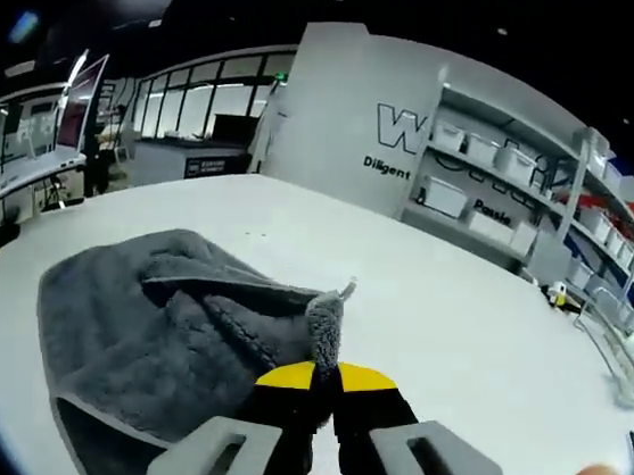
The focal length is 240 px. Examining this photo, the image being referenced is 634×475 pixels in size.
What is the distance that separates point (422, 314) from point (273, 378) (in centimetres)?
34.1

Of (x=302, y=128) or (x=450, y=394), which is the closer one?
(x=450, y=394)

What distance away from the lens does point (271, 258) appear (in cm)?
41.4

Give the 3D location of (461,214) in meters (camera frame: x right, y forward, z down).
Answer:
(1.428, 2.090, -0.252)

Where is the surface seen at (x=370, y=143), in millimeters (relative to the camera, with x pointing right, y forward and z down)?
(571, 2434, -1020)

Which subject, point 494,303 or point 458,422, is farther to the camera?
point 494,303

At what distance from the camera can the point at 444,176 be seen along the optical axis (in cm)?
220.0

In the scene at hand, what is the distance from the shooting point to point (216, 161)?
2.253 m

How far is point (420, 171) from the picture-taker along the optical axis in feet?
7.490

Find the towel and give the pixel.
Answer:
[159,335]

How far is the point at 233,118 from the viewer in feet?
10.789

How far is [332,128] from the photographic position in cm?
249.4

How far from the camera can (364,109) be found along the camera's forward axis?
234.2 centimetres

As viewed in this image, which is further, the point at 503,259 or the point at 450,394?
the point at 503,259

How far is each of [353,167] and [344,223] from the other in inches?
79.49

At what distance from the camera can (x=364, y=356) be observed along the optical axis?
251mm

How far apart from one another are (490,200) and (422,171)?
2.625 ft

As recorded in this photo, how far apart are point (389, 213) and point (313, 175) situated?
0.950 metres

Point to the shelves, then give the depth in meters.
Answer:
(512, 199), 1.915 meters
